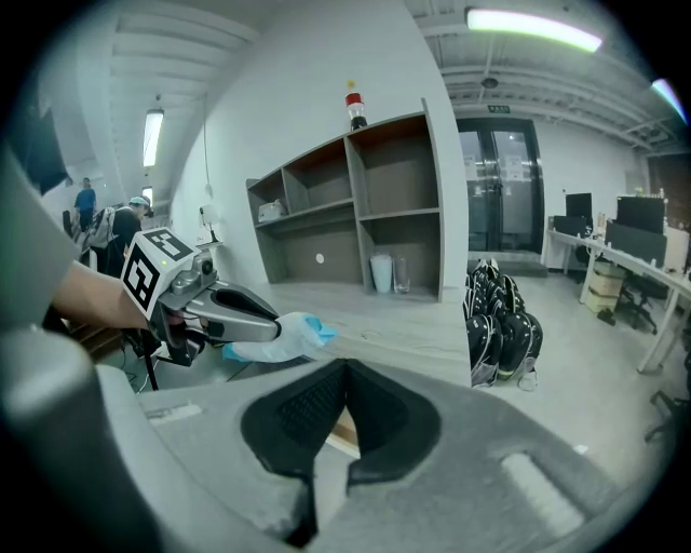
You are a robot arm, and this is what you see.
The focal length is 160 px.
Query: Depth-wise, which is further back, the surface at (495, 255) or the surface at (206, 372)?
(A) the surface at (495, 255) (B) the surface at (206, 372)
Result: (A)
Query: Which has the larger distance to the camera, the surface at (394, 172) or the surface at (235, 356)?
(A) the surface at (235, 356) (B) the surface at (394, 172)
Result: (B)
Query: Can you tell how far the surface at (339, 274) is from the camera?
(A) 80 centimeters (B) 12 centimeters (C) 23 centimeters (D) 42 centimeters
Result: (A)
Query: what depth is the surface at (301, 250) at
(A) 182 centimeters (B) 87 centimeters
Result: (B)
Query: Estimate the camera's range to the surface at (381, 272).
(A) 58 centimeters (B) 30 centimeters
Result: (A)
